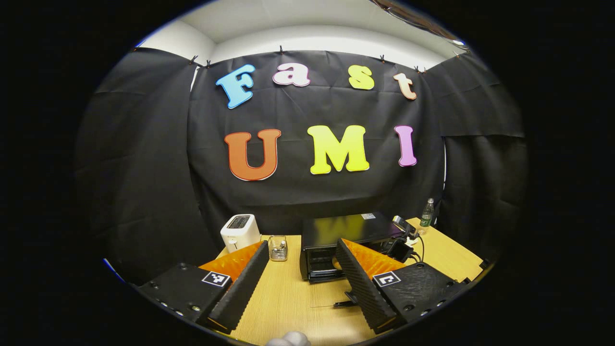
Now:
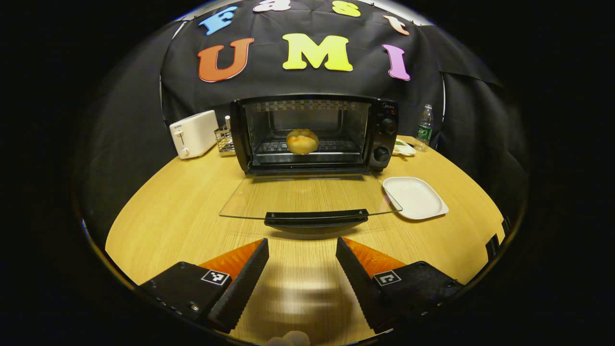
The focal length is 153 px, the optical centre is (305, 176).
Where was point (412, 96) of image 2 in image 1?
[417, 179]
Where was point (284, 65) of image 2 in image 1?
[312, 170]
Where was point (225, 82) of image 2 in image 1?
[258, 182]
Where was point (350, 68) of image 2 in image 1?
[367, 166]
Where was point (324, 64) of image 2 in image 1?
[345, 166]
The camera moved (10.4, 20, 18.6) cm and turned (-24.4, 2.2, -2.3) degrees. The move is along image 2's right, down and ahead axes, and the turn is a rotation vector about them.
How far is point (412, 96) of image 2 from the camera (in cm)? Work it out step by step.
Same point in image 1: (417, 179)
Lens distortion: too large to triangulate
Depth by eye ≈ 56.6 cm
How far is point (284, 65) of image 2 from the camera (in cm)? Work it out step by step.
Same point in image 1: (312, 170)
Lens distortion: too large to triangulate
Depth by eye ≈ 48.6 cm
